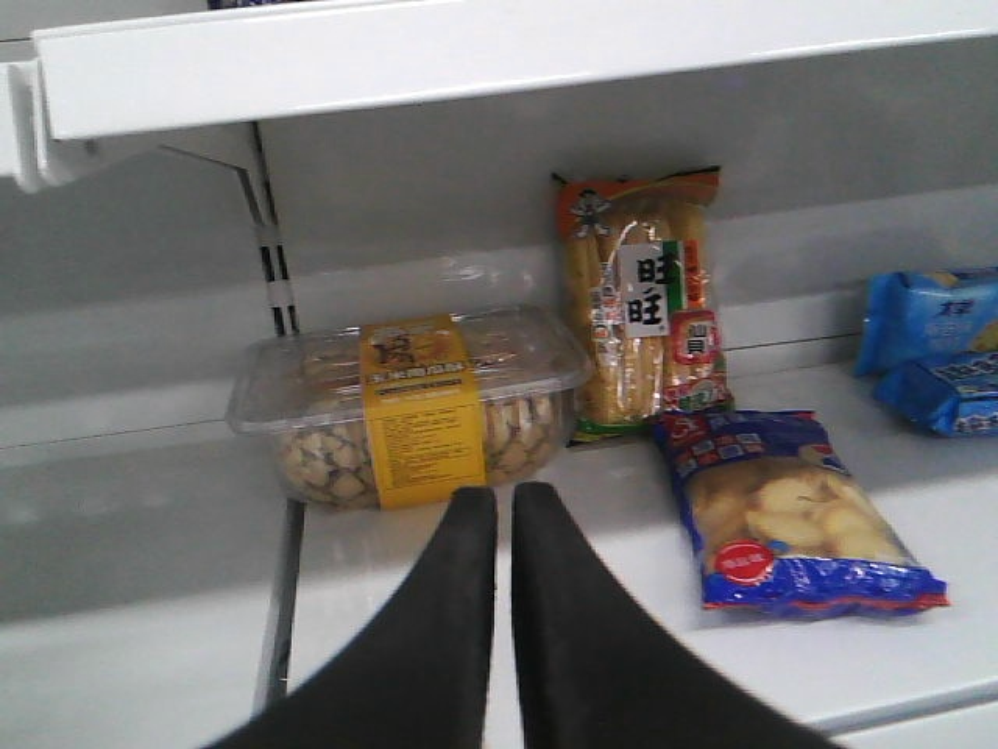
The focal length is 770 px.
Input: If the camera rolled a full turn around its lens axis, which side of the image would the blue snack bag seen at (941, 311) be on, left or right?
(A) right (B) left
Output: (A)
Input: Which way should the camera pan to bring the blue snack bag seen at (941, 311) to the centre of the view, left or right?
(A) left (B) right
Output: (B)
